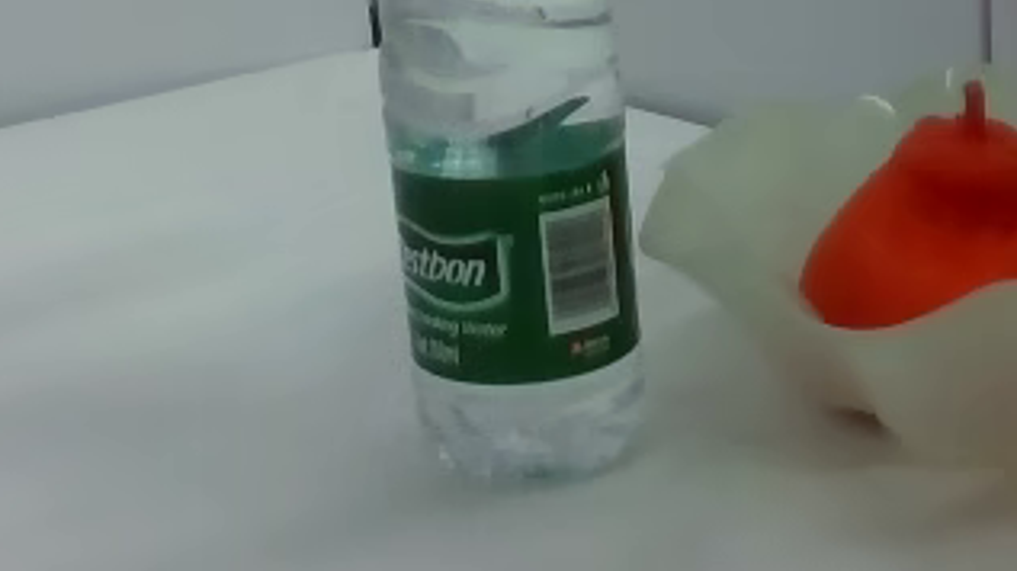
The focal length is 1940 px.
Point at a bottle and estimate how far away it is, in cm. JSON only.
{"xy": [502, 62], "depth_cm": 45.9}
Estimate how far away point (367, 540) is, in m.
0.467
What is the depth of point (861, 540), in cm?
44.4
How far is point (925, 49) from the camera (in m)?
0.696
